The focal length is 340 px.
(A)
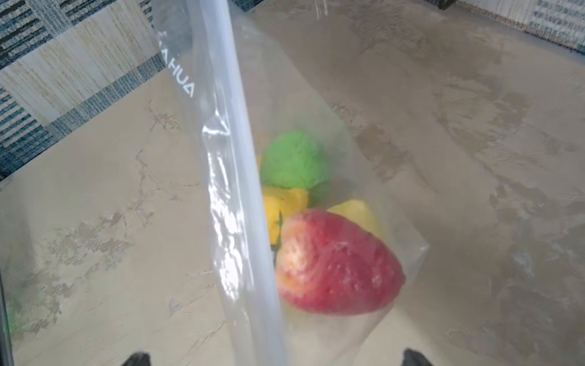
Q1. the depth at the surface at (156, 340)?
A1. 348 mm.

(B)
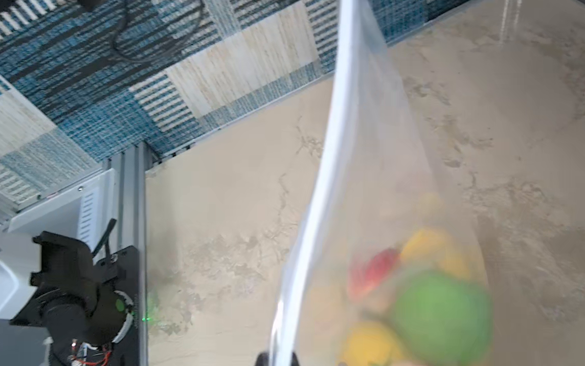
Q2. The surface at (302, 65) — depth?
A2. 637 mm.

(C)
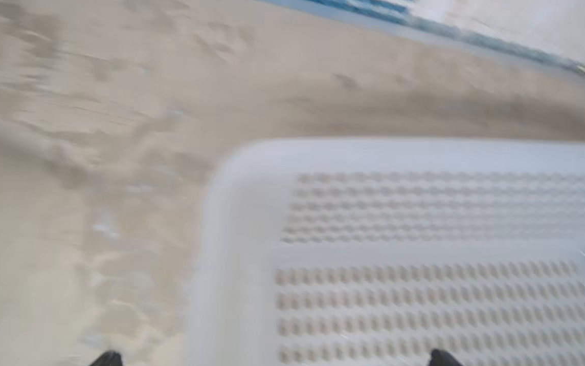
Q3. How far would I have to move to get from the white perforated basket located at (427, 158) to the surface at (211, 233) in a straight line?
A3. 118 mm.

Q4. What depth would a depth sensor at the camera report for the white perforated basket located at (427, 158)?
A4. 189 mm.

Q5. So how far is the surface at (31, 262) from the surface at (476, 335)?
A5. 322 mm.

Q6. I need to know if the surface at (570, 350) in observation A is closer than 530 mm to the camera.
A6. Yes.

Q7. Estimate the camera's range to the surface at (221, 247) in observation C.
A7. 157 mm.

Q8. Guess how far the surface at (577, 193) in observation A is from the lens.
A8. 344 mm.

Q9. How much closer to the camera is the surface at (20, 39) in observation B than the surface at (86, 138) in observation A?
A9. 71 mm.

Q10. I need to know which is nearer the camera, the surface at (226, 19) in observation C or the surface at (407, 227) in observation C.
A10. The surface at (407, 227) in observation C.

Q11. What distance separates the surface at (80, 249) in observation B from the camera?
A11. 381 mm.

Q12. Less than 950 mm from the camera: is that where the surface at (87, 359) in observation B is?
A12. Yes.

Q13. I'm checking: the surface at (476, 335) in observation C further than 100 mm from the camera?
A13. Yes.

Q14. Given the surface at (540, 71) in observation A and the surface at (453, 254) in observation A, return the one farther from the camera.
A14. The surface at (540, 71) in observation A.

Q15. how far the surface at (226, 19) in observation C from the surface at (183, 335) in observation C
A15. 266 mm.

